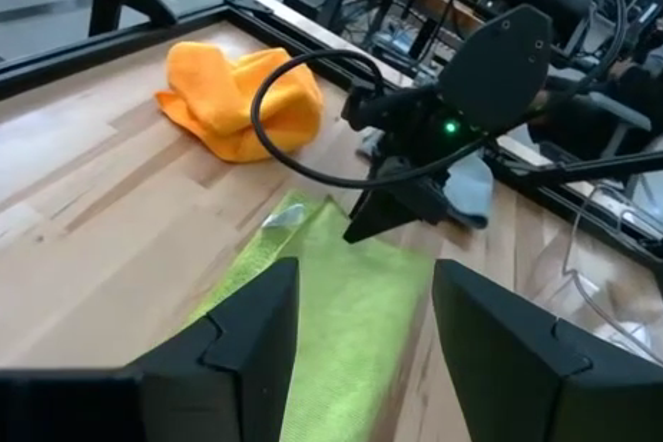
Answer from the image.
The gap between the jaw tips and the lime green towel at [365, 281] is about 30.8 cm.
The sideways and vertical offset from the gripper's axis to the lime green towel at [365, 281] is 1.9 cm to the right and 15.2 cm down.
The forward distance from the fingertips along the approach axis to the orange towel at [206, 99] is 35.5 cm.
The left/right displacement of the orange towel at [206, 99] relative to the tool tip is 13.2 cm to the left.
